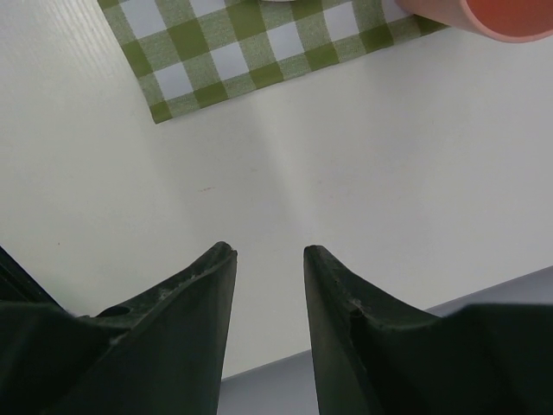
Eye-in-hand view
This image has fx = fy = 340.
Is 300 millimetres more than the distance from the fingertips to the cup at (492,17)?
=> yes
